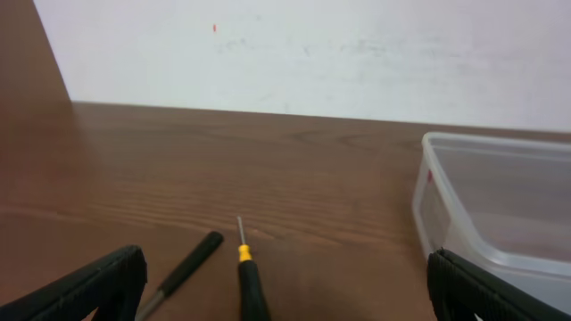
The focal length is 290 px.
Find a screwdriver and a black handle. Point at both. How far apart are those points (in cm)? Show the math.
Screwdriver: pixel (251, 285), depth ≈ 25.8 cm
Black handle: pixel (212, 240), depth ≈ 30.9 cm
Offset in the image plane ≈ 5.4 cm
Depth offset = 30.9 - 25.8 = 5.1 cm
Straight-line distance = √(offset in the image plane² + depth offset²) = √(5.4² + 5.1²) = 7.4 cm
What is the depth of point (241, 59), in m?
0.554
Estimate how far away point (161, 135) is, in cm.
52.2
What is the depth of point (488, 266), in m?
0.190
